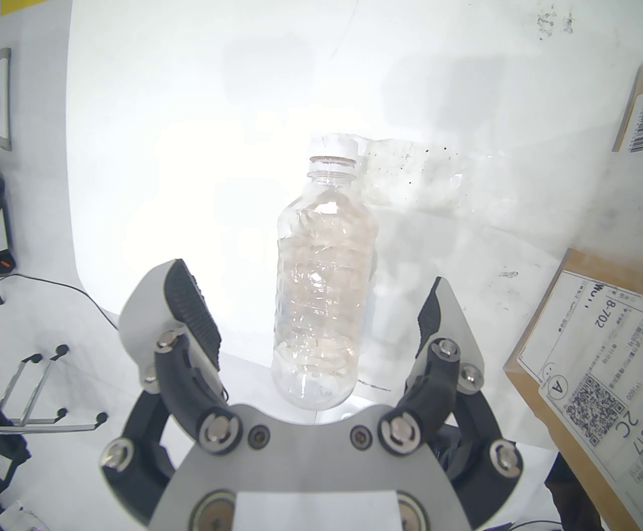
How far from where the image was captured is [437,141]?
0.528ft

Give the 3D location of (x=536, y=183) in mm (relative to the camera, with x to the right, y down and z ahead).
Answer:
(151, -58, 154)

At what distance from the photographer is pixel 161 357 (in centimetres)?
7.7

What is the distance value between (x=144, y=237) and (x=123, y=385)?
152.0 cm

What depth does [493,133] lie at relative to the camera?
0.152m

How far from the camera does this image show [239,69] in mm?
177

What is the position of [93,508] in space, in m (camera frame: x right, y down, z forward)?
(-1.904, 2.079, 1.780)

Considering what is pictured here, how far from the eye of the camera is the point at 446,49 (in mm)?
145

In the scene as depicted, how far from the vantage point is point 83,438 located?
1512mm

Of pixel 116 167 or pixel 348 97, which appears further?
pixel 116 167

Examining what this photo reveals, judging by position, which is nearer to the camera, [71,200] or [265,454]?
[265,454]

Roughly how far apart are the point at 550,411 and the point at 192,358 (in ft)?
0.659

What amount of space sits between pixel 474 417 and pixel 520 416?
0.204 m

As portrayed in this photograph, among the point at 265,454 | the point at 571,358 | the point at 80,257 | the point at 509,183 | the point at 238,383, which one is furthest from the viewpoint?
the point at 238,383

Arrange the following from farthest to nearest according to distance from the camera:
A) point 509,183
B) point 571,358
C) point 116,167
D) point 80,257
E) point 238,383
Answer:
1. point 238,383
2. point 80,257
3. point 116,167
4. point 509,183
5. point 571,358

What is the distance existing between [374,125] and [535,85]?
0.105 metres

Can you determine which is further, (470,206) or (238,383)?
(238,383)

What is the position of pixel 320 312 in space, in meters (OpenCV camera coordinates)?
(0.004, 0.026, 0.142)

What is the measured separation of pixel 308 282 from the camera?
0.459 ft

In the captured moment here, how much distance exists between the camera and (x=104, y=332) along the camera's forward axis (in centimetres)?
120.1

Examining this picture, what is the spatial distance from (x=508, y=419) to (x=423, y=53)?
0.989 ft

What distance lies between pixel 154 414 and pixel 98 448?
7.653ft

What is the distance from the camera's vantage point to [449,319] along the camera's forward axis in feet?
0.322
